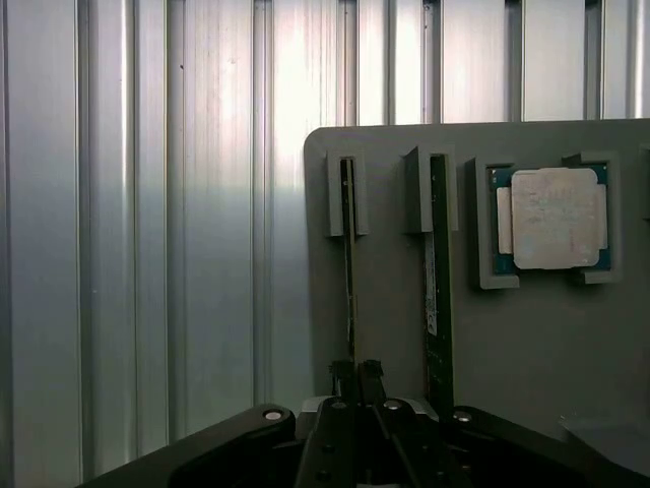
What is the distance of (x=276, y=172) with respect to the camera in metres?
0.186

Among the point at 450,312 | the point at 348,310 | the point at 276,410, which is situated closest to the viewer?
the point at 276,410

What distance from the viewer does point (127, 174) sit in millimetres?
184

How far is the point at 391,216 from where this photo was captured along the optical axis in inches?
7.11

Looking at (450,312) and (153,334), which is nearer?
(450,312)

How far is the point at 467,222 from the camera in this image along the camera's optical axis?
0.589 feet

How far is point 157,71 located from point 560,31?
193 mm

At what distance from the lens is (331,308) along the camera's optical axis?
0.595 feet

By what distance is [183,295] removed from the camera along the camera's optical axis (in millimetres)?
185

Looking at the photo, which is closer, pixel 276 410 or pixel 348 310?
pixel 276 410

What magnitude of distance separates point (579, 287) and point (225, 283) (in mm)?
164

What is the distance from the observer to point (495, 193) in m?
0.171

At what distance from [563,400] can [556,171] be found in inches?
4.17

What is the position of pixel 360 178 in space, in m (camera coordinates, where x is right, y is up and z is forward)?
(0.014, 0.028, 0.158)

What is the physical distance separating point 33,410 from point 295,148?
0.171m

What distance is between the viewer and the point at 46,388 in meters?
0.183

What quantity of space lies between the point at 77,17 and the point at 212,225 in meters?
0.114

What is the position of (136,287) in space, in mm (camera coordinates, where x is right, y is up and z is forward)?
(-87, -18, 185)

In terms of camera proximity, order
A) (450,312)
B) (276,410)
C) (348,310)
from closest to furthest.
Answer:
(276,410) → (450,312) → (348,310)

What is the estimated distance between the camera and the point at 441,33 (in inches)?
7.37

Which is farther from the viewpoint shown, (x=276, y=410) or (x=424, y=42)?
(x=424, y=42)

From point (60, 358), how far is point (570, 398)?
0.238m

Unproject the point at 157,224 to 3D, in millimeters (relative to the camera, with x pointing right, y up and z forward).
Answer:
(-77, 12, 185)
